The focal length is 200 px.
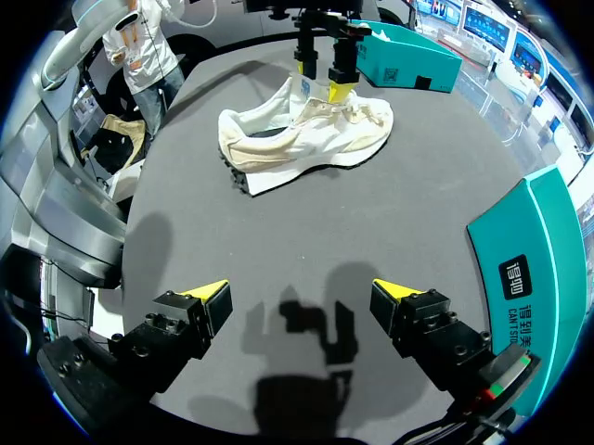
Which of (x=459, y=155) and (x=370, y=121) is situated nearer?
(x=370, y=121)

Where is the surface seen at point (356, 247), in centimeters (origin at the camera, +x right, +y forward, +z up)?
(7.1, 24.2, -4.3)

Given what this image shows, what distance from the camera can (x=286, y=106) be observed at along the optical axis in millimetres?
266

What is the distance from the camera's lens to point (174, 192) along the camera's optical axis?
0.311 m

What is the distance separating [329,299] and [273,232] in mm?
115

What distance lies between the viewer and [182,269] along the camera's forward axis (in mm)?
246

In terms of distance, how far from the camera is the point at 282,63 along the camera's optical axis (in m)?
0.516

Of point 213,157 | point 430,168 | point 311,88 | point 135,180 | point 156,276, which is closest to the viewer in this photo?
point 311,88

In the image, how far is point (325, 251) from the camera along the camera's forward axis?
24.3 centimetres

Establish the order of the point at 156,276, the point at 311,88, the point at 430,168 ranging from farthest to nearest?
the point at 430,168 > the point at 156,276 > the point at 311,88

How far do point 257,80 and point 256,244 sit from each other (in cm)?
48.3

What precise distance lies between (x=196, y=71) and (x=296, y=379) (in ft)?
3.451

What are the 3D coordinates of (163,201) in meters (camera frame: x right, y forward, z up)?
(-0.257, 0.304, 0.022)

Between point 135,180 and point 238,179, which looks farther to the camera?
point 135,180

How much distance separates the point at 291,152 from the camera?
0.839 ft

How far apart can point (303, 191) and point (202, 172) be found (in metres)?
0.190

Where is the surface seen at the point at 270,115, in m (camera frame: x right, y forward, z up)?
(-0.046, 0.267, 0.147)

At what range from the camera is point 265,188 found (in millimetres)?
283

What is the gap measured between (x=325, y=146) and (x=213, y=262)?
223 millimetres

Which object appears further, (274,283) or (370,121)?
(370,121)

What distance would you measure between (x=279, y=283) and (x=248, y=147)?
175 mm

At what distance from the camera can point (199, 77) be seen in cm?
56.7

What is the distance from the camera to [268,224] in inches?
10.49
